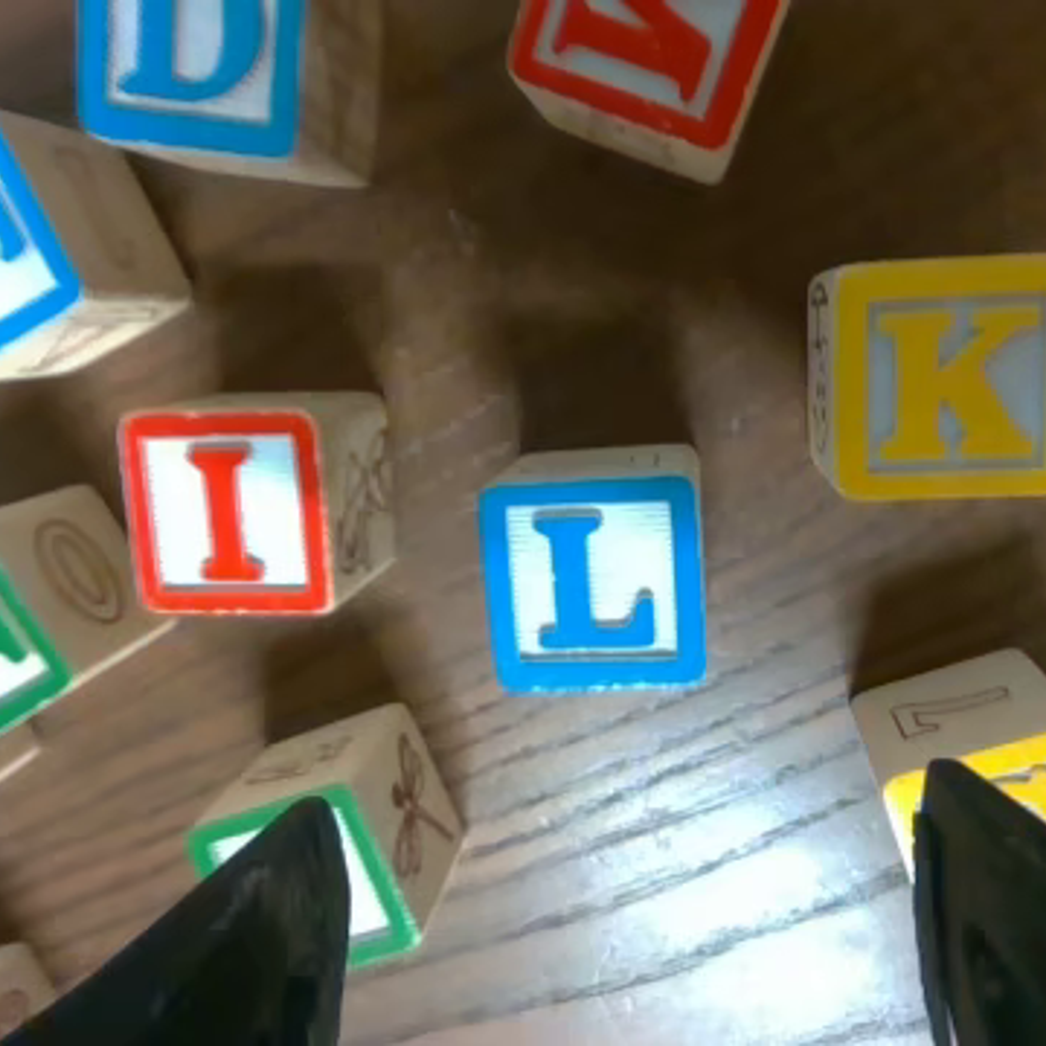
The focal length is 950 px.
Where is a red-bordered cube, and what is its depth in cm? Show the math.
Pixel: (254, 469)
Edges: (130, 515), (388, 498)
Span in the image = √((388 - 130)² + (515 - 498)²) = 259 px
True span ≈ 3.8 cm
Depth = focal length × true span / span in the image = 950 × 3.8 / 259 = 13.9 cm
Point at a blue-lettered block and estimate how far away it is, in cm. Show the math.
Pixel: (591, 518)
Edges: (486, 577), (700, 564)
Span in the image = √((700 - 486)² + (577 - 564)²) = 214 px
True span ≈ 3.0 cm
Depth = focal length × true span / span in the image = 950 × 3.0 / 214 = 13.3 cm
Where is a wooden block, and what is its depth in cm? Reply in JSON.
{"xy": [4, 242], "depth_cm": 12.9}
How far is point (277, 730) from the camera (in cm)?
17.4
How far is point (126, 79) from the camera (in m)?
0.123
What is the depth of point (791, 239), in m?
0.147
